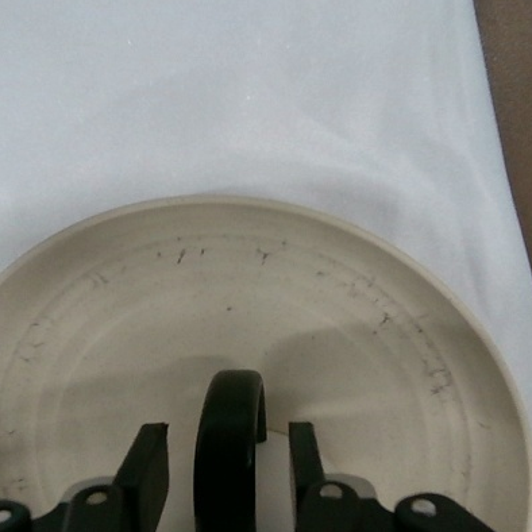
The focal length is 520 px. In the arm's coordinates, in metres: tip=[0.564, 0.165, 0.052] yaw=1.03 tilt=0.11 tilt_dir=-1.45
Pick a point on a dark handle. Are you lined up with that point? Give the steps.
Dark handle: at (228, 454)
Where the gripper would land: (226, 450)
Gap right in the image ≈ 0.004 m
Gap up in the image ≈ 0.013 m
Image right, in the arm's axes = (cos(yaw), sin(yaw)) = (cos(1.03), sin(1.03)) = (0.515, 0.857)
Image up, in the arm's axes = (-sin(yaw), cos(yaw)) = (-0.857, 0.515)
Move = gap right × image right + gap up × image up = 0.004 × (0.515, 0.857) + 0.013 × (-0.857, 0.515) = (-0.009, 0.010) m
Goal = tip + move = (0.564, 0.165) + (-0.009, 0.010) = (0.555, 0.175) m
Length of the move = √((-0.009)² + 0.010²) = 0.013 m
Lined up (within 0.02 m)? 0.013 < 0.02, so yes
